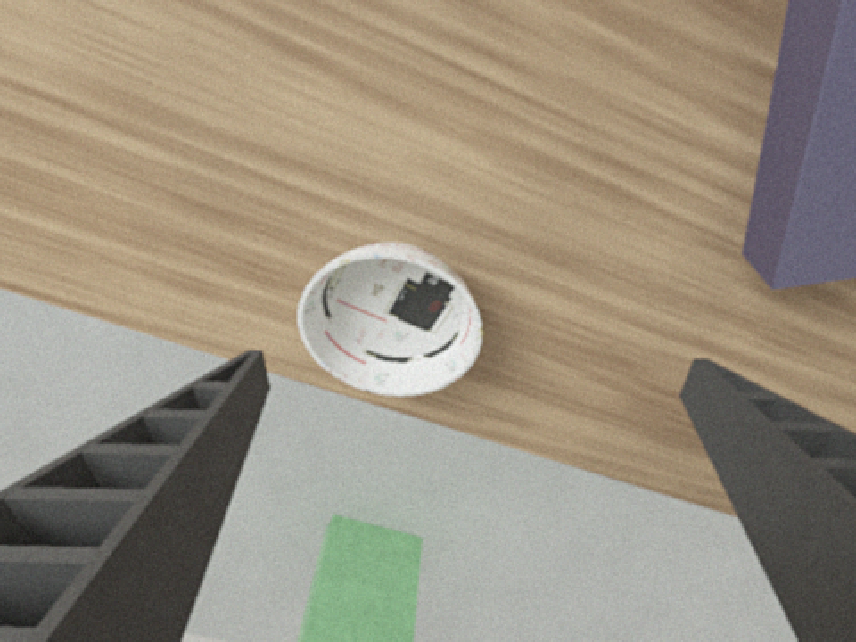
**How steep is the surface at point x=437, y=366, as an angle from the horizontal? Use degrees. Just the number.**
70

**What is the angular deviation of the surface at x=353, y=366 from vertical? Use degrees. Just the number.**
18

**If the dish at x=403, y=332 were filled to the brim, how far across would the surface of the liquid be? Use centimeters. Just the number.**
6

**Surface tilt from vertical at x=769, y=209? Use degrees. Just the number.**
0

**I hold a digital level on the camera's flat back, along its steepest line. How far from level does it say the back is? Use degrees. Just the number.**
39

